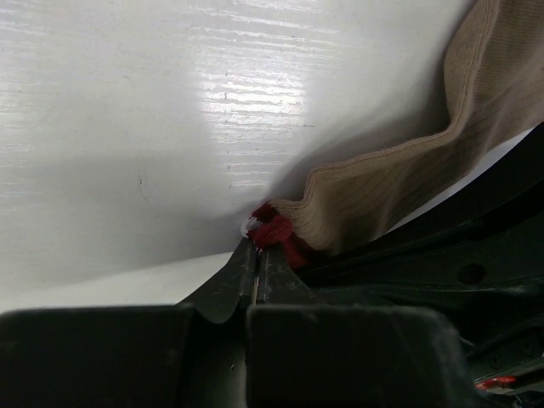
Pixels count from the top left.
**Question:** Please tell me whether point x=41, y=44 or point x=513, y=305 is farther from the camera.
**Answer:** Given point x=41, y=44 and point x=513, y=305, the farther one from the lens is point x=513, y=305.

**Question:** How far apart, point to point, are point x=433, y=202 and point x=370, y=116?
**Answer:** A straight line from point x=433, y=202 to point x=370, y=116 would be 0.054 m long.

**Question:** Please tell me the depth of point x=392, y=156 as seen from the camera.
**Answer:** Point x=392, y=156 has a depth from the camera of 0.137 m.

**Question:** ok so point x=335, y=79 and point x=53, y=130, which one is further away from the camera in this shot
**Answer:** In this photo, of point x=335, y=79 and point x=53, y=130, the more distant one is point x=335, y=79.

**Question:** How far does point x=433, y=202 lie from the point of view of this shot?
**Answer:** Point x=433, y=202 is at a depth of 0.156 m.

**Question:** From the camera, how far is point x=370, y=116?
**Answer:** The camera is separated from point x=370, y=116 by 0.135 m.

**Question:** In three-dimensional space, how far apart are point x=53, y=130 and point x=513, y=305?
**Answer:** distance from point x=53, y=130 to point x=513, y=305 is roughly 0.163 m

